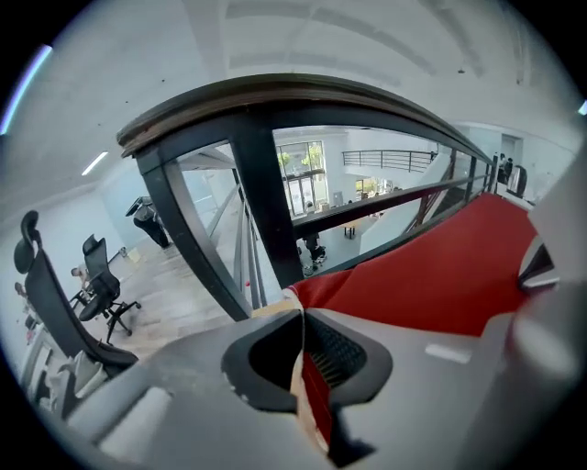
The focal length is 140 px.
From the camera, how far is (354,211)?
1.047 ft

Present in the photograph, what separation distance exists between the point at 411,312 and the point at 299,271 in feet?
0.718

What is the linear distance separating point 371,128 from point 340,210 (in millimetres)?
182

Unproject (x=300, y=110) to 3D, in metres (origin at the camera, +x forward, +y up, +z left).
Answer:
(0.147, 0.174, -0.002)

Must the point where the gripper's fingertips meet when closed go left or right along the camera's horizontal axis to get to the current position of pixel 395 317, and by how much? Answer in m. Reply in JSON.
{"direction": "right", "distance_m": 0.104}

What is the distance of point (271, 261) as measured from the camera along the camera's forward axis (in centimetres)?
26.5

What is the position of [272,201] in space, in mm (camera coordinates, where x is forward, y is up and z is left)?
(213, 62, 41)

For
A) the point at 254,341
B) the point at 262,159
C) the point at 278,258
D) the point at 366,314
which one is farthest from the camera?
the point at 278,258

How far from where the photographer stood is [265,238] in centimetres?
24.0

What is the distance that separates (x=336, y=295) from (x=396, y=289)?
0.262 feet

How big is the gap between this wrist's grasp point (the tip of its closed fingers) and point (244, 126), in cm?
21.5

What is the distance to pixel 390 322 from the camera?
132 millimetres

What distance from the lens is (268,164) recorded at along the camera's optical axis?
0.182 m

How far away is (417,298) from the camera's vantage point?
0.132 meters

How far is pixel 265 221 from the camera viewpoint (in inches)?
8.88

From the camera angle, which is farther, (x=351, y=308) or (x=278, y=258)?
(x=278, y=258)

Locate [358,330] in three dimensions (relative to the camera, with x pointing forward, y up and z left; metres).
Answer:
(0.069, -0.053, -0.035)

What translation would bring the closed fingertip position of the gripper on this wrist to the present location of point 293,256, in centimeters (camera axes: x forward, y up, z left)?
(16.8, 2.1, 1.8)

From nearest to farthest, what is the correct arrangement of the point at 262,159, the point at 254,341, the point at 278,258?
the point at 254,341 → the point at 262,159 → the point at 278,258

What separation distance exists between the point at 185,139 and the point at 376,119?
0.963ft

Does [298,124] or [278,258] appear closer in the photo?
[298,124]

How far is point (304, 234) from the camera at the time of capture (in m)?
0.295

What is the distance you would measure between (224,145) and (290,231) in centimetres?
17.1

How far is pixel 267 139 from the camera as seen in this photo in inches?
6.37

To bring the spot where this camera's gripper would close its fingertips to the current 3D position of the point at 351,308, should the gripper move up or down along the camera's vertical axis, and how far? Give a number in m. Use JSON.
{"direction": "down", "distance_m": 0.027}

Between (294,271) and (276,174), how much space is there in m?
0.195

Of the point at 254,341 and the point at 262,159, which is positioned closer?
the point at 254,341
